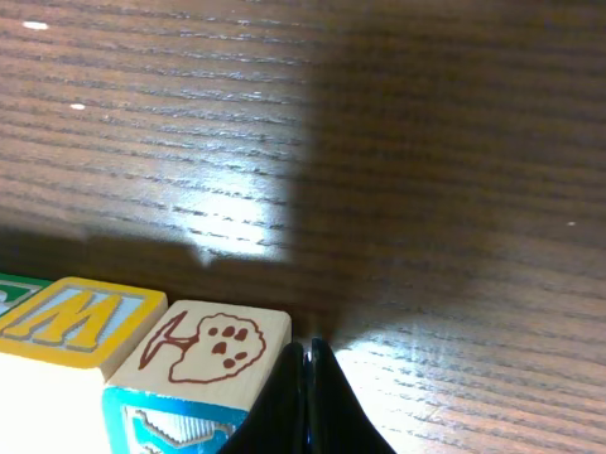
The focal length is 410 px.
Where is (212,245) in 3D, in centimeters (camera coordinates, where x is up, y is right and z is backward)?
(-0.4, -2.1, -9.5)

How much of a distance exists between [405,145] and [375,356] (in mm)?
50

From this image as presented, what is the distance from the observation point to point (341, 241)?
0.09 m

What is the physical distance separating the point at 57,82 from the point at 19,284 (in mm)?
52

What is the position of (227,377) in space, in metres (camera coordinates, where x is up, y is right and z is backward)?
(-0.030, -0.015, -0.081)

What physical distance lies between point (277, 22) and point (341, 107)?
2.0 cm

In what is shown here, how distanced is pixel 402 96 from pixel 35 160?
0.276ft

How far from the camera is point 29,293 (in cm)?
10.0

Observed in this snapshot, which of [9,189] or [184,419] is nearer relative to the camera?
[184,419]

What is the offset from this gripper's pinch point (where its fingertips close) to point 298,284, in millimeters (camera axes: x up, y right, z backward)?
(21, 0, 0)

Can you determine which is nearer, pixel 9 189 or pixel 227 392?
pixel 227 392

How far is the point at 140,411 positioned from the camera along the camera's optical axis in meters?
0.08

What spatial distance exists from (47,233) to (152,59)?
5.3 cm

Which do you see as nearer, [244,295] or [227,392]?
[227,392]

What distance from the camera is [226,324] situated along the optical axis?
0.309 feet

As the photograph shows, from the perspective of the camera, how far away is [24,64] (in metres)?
0.09

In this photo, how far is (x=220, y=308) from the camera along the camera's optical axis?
9.8 centimetres

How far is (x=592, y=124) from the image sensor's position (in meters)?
0.07

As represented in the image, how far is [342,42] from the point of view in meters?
0.08

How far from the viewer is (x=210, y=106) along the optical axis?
8.4 centimetres

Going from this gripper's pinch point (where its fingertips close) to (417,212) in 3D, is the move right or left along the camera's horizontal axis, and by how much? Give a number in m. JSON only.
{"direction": "right", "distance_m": 0.025}

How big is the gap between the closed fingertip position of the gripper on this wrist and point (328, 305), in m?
0.02

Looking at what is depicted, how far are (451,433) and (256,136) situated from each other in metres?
0.09

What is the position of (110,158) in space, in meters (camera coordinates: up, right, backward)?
(0.016, -0.043, -0.092)
